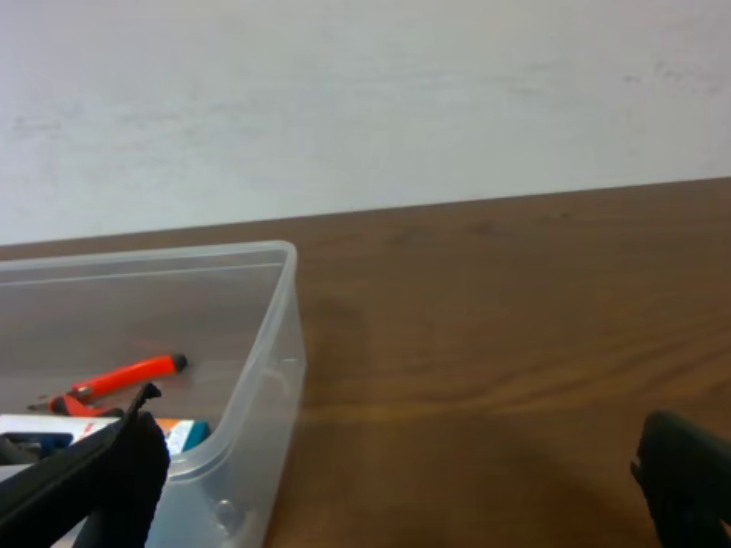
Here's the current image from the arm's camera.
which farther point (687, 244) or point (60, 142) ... point (60, 142)
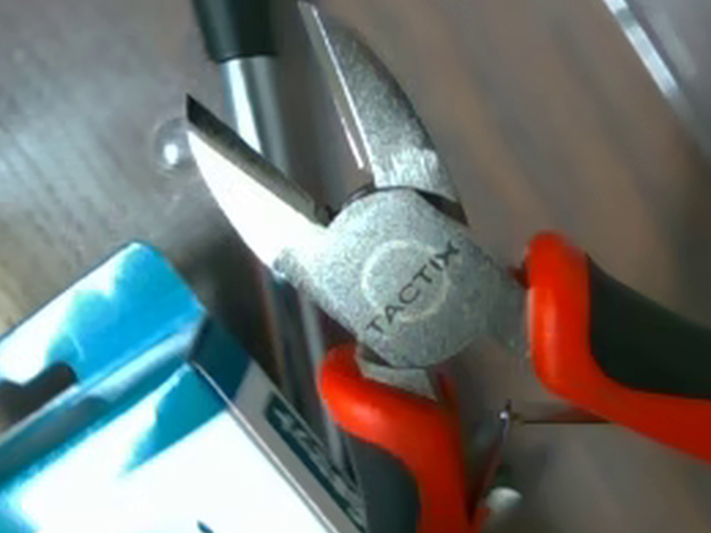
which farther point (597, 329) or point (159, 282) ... point (159, 282)
